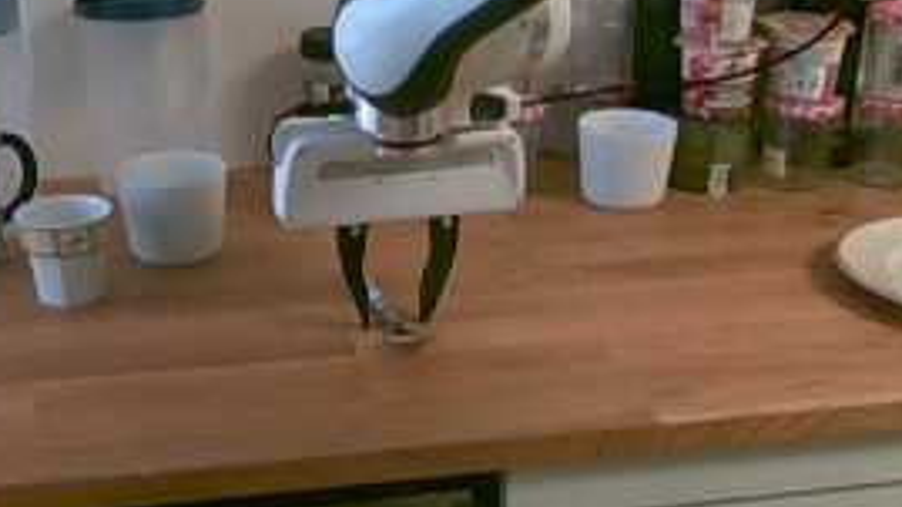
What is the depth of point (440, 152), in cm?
104.5
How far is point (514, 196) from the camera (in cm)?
107.5
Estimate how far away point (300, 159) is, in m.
1.01
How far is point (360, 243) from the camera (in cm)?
106.7
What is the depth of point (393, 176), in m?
1.04
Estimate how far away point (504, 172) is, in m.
1.06
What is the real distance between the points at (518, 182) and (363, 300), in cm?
15.5
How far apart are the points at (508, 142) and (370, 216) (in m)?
0.12
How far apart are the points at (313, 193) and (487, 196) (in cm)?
14.2
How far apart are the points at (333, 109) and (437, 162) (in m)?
0.09
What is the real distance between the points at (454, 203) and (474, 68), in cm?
20.3
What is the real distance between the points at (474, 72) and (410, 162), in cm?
17.4
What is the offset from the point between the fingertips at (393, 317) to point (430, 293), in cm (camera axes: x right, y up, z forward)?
3.0, 1.9, -1.4
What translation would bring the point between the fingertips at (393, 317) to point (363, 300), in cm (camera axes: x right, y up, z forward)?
-2.5, 1.3, -2.7
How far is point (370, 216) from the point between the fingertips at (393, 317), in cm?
10.5
